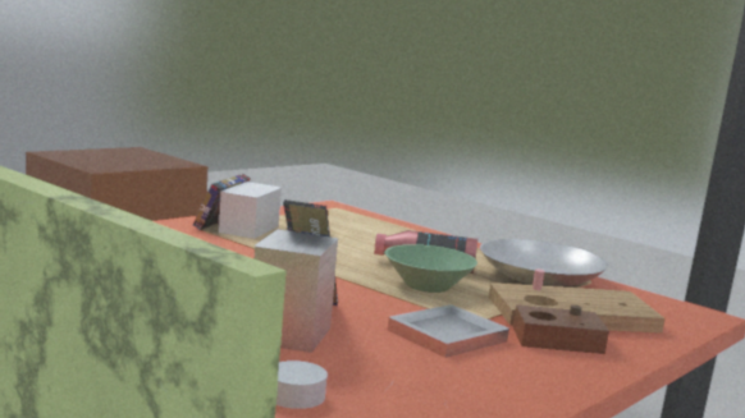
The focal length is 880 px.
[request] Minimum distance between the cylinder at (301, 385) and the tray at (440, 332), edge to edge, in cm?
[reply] around 16.1 cm
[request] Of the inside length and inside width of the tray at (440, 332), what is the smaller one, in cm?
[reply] around 7.3 cm
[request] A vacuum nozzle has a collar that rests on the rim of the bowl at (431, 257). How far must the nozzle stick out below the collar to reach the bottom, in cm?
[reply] around 3.3 cm
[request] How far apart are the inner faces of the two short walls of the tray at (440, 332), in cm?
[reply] around 8.3 cm
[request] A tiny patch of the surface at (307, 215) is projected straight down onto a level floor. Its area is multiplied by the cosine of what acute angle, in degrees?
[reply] around 53 deg
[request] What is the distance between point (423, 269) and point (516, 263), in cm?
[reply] around 24.3 cm
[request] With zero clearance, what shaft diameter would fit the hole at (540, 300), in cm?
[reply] around 4.2 cm
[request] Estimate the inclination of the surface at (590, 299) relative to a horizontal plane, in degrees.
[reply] around 0 deg
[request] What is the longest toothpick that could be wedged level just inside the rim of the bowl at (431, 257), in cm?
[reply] around 11.2 cm
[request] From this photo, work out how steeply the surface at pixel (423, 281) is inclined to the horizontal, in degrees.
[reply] around 49 deg
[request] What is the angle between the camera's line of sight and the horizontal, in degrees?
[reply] around 12 deg
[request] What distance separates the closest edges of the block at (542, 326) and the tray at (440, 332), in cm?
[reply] around 1.3 cm
